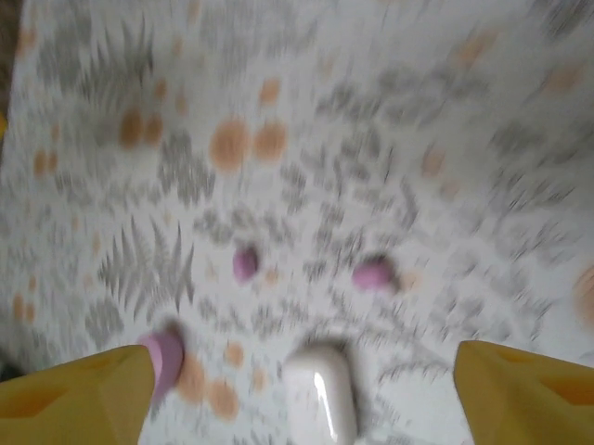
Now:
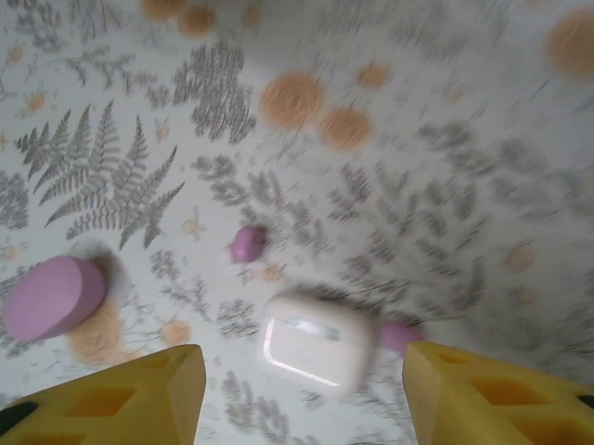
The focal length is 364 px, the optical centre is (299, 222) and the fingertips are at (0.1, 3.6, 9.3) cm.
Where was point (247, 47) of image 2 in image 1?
[188, 127]
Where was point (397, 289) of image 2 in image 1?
[356, 239]
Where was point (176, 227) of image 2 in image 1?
[202, 276]
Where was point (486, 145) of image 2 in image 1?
[367, 87]
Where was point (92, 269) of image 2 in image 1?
[167, 336]
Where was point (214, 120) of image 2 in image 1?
[191, 188]
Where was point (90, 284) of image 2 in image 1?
[168, 348]
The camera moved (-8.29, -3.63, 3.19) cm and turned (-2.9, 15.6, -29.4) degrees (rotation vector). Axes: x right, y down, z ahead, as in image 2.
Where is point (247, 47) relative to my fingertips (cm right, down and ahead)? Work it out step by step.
In image 1: (188, 127)
Lens distortion: small
Corrected for the turn = (188, 127) rotated by (2.9, -15.6, 29.4) degrees = (146, 21)
Disparity in x = 146 - 247 = -101 px
Pixels from centre = 146 - 299 = -153 px
Depth = (focal length * move right - pixels from centre * move ahead) / disparity = (364 * (-8.29) - (-153) * 3.19) / (-101) = (-3017.56 - (-488.07)) / (-101) = -2529.49 / (-101) = 25.0 cm
Right of the camera = (x - centre x) * depth / focal length = (247 - 299) * 25.0 / 364 = -3.6 cm
Down from the camera = (y - centre y) * depth / focal length = (47 - 222) * 25.0 / 364 = -12.0 cm
Offset = (right, down, depth) - fingertips = (-3.6, -12.0, 25.0) - (0.1, 3.6, 9.3) = (-3.7, -15.6, 15.7) cm
Between the fingers? no
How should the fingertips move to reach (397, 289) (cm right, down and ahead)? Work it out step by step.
In image 1: (356, 239)
Lens distortion: small
Corrected for the turn = (356, 239) rotated by (2.9, -15.6, 29.4) degrees = (250, 222)
Disparity in x = 250 - 397 = -147 px
Pixels from centre = 250 - 299 = -49 px
Depth = (focal length * move right - pixels from centre * move ahead) / disparity = (364 * (-8.29) - (-49) * 3.19) / (-147) = (-3017.56 - (-156.31)) / (-147) = -2861.25 / (-147) = 19.5 cm
Right of the camera = (x - centre x) * depth / focal length = (397 - 299) * 19.5 / 364 = 5.2 cm
Down from the camera = (y - centre y) * depth / focal length = (289 - 222) * 19.5 / 364 = 3.6 cm
Offset = (right, down, depth) - fingertips = (5.2, 3.6, 19.5) - (0.1, 3.6, 9.3) = (5.1, 0.0, 10.2) cm
Between the fingers? no
